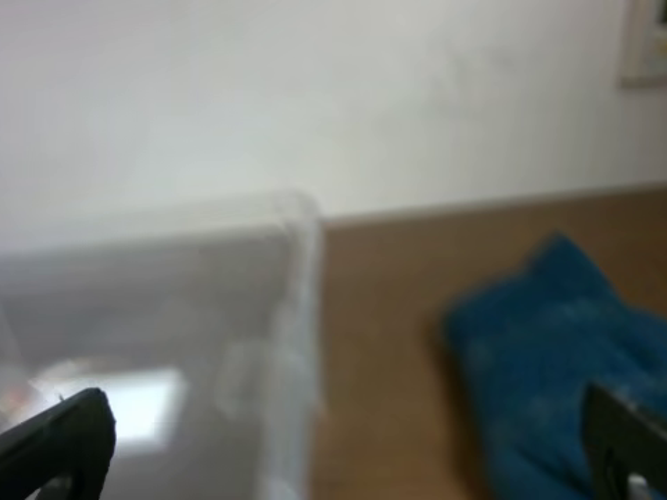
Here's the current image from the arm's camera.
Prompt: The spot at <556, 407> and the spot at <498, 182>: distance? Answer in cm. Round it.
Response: 41 centimeters

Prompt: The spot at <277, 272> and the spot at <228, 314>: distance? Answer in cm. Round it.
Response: 9 centimeters

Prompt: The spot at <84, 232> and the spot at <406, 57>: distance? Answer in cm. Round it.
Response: 51 centimeters

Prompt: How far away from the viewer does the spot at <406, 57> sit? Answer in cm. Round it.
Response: 54 centimeters

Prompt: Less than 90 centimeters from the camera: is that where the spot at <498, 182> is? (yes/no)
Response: Yes

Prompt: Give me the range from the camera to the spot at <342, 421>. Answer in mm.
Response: 318 millimeters

